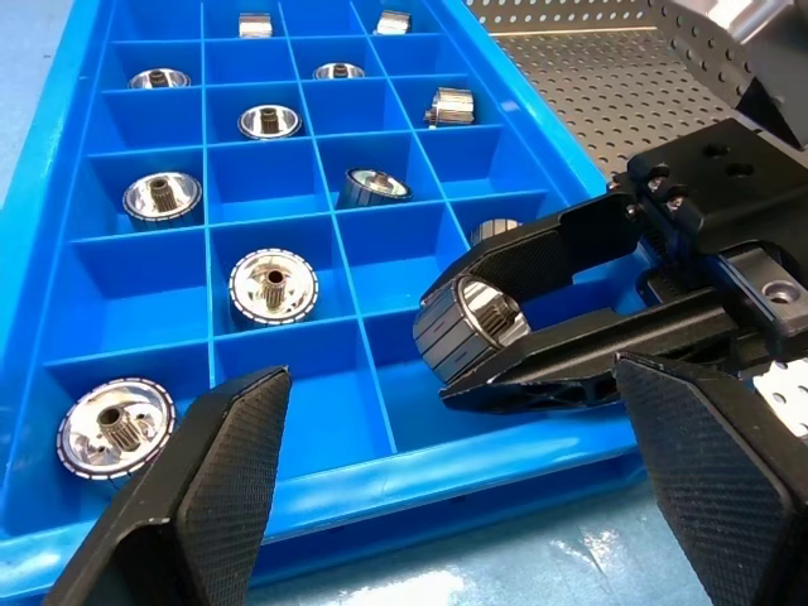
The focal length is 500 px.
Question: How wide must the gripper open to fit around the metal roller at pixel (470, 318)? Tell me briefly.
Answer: Approximately 3.2cm.

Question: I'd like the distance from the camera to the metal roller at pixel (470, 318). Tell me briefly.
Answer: Maybe 14.2cm.

